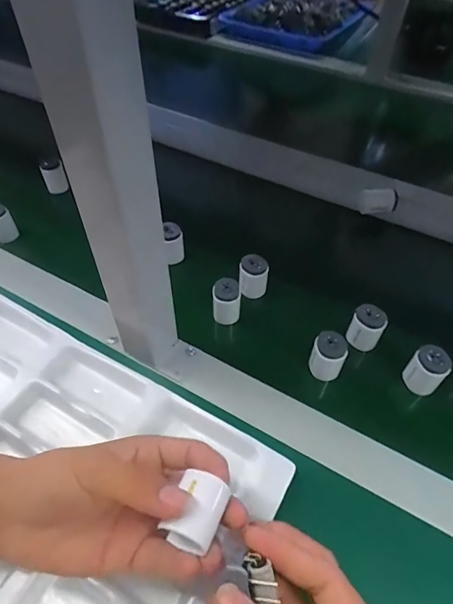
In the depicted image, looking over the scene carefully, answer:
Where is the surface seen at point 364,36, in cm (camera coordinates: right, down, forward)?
(28.1, -54.0, 83.6)

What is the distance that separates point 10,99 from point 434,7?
30.74 inches

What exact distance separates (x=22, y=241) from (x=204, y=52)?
0.720 meters

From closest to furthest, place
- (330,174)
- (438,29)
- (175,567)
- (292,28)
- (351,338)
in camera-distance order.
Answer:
1. (175,567)
2. (351,338)
3. (330,174)
4. (438,29)
5. (292,28)

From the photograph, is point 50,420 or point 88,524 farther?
point 50,420

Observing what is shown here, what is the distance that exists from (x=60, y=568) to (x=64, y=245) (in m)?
0.394

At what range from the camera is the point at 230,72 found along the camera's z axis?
113.7 centimetres

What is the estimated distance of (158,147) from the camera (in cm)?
61.7

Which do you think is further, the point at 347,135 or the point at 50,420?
the point at 347,135

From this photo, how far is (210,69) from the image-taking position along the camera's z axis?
3.513ft

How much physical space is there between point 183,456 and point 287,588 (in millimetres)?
98

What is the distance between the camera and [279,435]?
1.166 feet

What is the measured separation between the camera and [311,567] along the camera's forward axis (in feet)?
0.721

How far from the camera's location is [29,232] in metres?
0.525

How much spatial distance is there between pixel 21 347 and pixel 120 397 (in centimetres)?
10.8

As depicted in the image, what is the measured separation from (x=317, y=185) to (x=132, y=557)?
0.532 m

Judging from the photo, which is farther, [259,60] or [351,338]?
[259,60]

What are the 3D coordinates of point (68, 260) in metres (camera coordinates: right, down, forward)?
(-0.211, -0.055, 0.547)

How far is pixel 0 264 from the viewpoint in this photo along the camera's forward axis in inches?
18.11

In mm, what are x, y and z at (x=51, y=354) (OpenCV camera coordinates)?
(-160, 48, 376)

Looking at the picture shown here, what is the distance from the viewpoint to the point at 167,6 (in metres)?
0.980

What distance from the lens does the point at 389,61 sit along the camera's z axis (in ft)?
2.509

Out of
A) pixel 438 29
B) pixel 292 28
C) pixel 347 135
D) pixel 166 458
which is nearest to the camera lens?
pixel 166 458
